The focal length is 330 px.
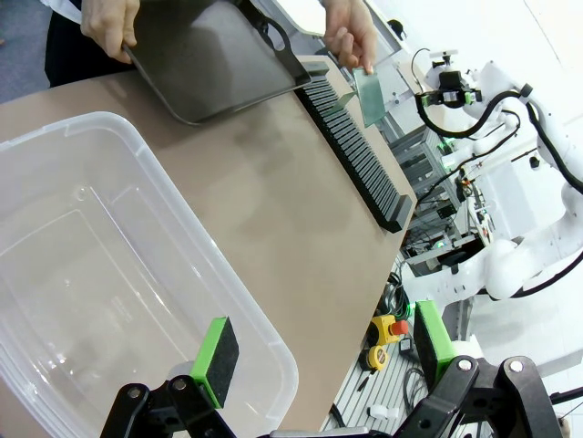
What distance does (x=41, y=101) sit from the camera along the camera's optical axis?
1.011ft

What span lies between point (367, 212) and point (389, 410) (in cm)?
54.1

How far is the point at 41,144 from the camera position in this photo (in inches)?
8.68

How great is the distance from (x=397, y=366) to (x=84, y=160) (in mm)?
942

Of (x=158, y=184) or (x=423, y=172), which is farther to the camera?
(x=423, y=172)

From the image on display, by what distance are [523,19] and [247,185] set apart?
14.118 feet

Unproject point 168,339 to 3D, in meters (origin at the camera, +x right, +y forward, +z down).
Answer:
(-0.137, 0.335, 0.129)

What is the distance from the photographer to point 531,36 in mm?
2714

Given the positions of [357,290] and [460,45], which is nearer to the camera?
[357,290]

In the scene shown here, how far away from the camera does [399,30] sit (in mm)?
2943

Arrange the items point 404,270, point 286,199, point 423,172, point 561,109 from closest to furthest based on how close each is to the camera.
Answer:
1. point 286,199
2. point 404,270
3. point 423,172
4. point 561,109

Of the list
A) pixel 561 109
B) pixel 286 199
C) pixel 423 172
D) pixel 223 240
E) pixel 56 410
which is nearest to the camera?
pixel 56 410

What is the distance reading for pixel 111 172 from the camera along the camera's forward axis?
0.31 meters

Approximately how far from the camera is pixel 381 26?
3.06 metres

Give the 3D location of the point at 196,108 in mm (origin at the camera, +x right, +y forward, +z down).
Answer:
(-143, 462, -174)

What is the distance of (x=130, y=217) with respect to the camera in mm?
331

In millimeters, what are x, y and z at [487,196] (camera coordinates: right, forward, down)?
(1664, 2454, -231)

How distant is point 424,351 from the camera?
0.369 feet

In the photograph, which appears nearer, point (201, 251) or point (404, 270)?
point (201, 251)

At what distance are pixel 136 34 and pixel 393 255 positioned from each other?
29.84 inches

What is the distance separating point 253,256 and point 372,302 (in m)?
0.33

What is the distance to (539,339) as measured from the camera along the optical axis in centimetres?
259.2

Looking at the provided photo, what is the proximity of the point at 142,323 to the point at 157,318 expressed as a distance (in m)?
0.02
